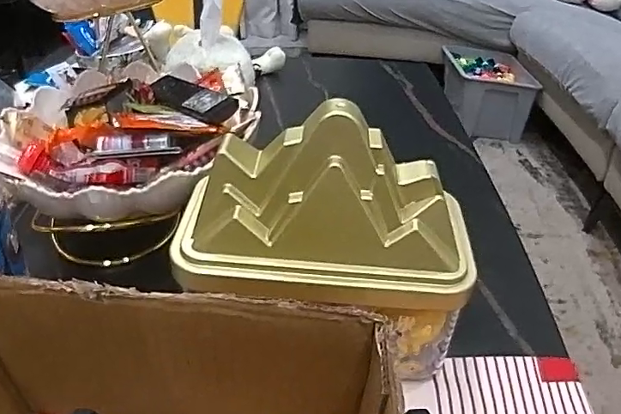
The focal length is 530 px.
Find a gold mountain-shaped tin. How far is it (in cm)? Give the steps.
Position in the image: (321, 216)
Opposite edges: (210, 173), (476, 279)
Size in pixels = sqrt((476 - 210)^2 + (279 - 173)^2) = 286 px
Real size ≈ 19.2 cm
Depth = focal length * real size / size in pixels = 530 * 19.2 / 286 = 35.6 cm
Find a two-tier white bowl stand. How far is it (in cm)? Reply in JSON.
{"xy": [106, 147], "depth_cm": 44.7}
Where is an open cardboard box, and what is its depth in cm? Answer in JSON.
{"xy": [158, 362], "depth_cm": 28.6}
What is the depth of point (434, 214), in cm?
32.7
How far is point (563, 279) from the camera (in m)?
1.048
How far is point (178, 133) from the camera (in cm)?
45.2
